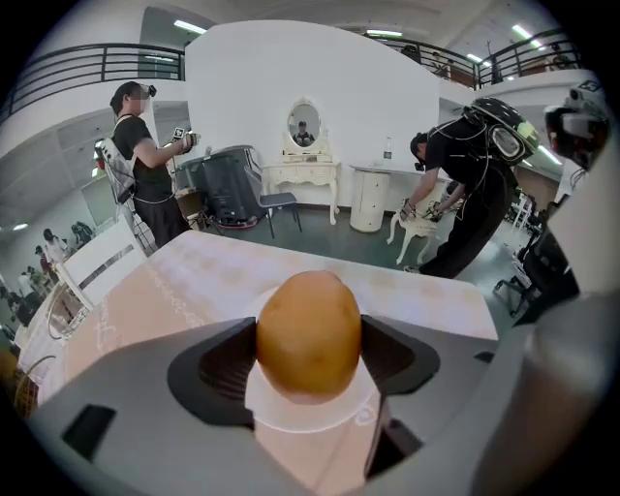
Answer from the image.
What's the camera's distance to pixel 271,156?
Approximately 199 cm.
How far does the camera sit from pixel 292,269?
Approximately 22 cm.
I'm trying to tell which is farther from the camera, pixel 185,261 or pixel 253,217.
Pixel 253,217.
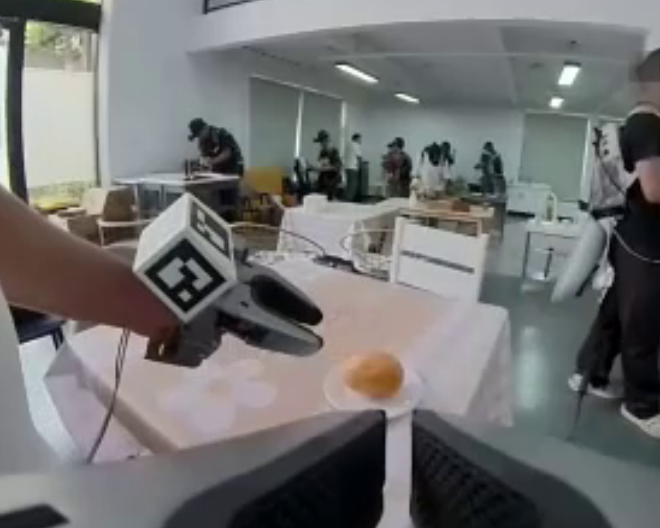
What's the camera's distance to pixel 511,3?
Approximately 246 cm.
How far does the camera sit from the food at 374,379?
Approximately 52 cm.
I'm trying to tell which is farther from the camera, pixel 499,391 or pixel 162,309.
Pixel 499,391.
